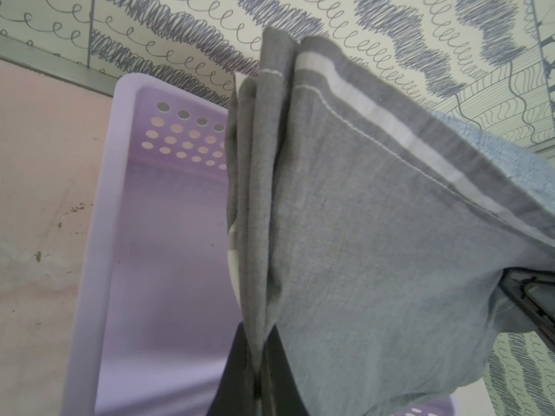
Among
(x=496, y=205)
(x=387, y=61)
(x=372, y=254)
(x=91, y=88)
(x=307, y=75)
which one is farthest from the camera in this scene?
(x=387, y=61)

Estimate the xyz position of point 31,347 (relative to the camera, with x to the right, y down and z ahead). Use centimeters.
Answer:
(-14.4, 7.7, 12.5)

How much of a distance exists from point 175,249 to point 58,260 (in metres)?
0.077

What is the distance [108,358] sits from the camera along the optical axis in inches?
5.74

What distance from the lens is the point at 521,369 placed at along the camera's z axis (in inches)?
21.89

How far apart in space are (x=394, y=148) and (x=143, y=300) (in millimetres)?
188

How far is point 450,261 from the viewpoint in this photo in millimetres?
169

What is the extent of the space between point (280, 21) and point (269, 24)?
0.010 meters

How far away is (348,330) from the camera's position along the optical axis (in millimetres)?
129

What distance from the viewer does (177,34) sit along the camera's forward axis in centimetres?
19.7

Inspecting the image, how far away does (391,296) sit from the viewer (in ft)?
0.471

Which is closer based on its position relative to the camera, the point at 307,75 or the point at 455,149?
the point at 307,75

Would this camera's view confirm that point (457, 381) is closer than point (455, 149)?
No

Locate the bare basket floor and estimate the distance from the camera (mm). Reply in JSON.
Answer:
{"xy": [161, 251], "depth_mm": 186}

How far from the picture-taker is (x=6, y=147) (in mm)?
142

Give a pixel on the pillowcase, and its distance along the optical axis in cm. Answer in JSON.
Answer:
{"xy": [358, 234], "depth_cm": 11.9}

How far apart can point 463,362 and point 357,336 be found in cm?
17.2

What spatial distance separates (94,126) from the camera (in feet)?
0.598

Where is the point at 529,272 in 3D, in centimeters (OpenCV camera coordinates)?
(19.1, 4.6, 19.9)
